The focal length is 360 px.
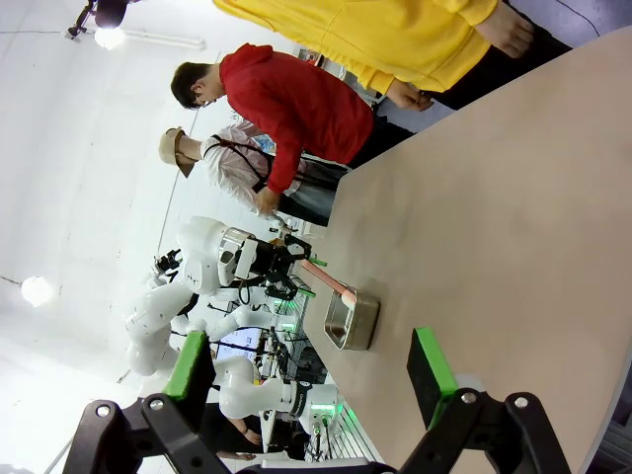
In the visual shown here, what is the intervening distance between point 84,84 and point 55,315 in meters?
3.24

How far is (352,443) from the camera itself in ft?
3.11

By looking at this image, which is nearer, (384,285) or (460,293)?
(460,293)

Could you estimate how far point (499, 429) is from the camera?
0.08 meters

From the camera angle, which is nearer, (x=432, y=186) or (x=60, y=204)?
(x=432, y=186)

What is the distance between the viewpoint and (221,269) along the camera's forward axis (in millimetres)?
732

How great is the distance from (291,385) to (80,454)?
1.15 metres

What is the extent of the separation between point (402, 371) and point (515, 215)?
307 millimetres

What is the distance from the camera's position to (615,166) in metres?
0.24

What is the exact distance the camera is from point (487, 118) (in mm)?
475

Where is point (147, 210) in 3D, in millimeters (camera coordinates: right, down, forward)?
(-2250, -413, 4326)

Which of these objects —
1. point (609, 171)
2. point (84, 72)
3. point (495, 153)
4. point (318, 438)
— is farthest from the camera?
point (84, 72)

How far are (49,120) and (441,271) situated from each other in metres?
5.36

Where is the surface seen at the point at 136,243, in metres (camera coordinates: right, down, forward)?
(-2.398, 0.016, 4.298)

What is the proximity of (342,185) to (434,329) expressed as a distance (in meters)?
0.88

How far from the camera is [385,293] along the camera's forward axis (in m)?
0.69

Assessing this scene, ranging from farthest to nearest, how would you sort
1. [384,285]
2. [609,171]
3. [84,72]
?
[84,72] → [384,285] → [609,171]

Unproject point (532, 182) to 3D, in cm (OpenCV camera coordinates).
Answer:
(24.8, -6.9, 35.8)

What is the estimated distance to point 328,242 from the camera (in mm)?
1270

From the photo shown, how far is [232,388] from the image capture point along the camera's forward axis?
1.06m

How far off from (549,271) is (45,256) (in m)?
5.32

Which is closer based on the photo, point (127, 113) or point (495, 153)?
point (495, 153)

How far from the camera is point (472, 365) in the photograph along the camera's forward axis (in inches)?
15.14
